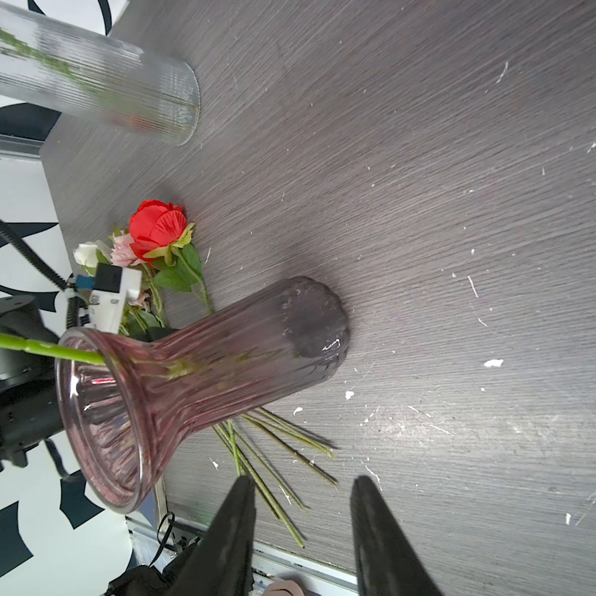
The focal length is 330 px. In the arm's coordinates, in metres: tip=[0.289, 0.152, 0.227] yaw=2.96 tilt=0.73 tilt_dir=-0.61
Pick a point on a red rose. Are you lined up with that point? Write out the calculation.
Red rose: pixel (159, 222)
Going straight down, the gripper lands at: (474, 326)
Gap right in the image: about -0.355 m
Gap up in the image: about 0.081 m
Image right, in the arm's axes = (cos(yaw), sin(yaw)) = (cos(2.96), sin(2.96)) = (-0.984, 0.181)
Image up, in the arm's axes = (-sin(yaw), cos(yaw)) = (-0.181, -0.984)
Move = gap right * image right + gap up * image up = -0.355 * (-0.984, 0.181) + 0.081 * (-0.181, -0.984) = (0.335, -0.144) m
Target = tip + move = (0.289, 0.152) + (0.335, -0.144) = (0.624, 0.008) m
Distance to move = sqrt(0.335^2 + (-0.144)^2) = 0.365 m
Lined up (within 0.02 m)? 0.365 >= 0.02, so no
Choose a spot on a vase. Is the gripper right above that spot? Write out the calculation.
Vase: pixel (20, 54)
Going straight down, the gripper lands at: (474, 326)
Gap right in the image: about -0.331 m
Gap up in the image: about 0.209 m
Image right, in the arm's axes = (cos(yaw), sin(yaw)) = (cos(2.96), sin(2.96)) = (-0.984, 0.181)
Image up, in the arm's axes = (-sin(yaw), cos(yaw)) = (-0.181, -0.984)
Move = gap right * image right + gap up * image up = -0.331 * (-0.984, 0.181) + 0.209 * (-0.181, -0.984) = (0.288, -0.266) m
Target = tip + move = (0.289, 0.152) + (0.288, -0.266) = (0.577, -0.114) m
Distance to move = sqrt(0.288^2 + (-0.266)^2) = 0.392 m
Lined up (within 0.02 m)? 0.392 >= 0.02, so no
